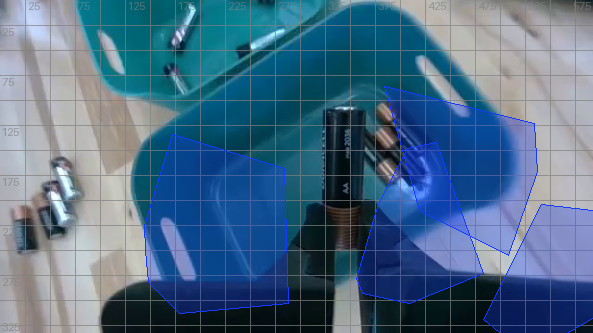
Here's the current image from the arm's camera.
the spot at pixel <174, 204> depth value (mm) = 219
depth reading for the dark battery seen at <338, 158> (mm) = 96
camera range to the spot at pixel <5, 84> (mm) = 366
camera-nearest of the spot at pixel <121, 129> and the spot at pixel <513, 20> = spot at pixel <513, 20>
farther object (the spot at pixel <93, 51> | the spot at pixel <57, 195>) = spot at pixel <57, 195>
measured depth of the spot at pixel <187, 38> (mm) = 304
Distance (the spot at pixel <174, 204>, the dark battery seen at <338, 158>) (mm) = 164
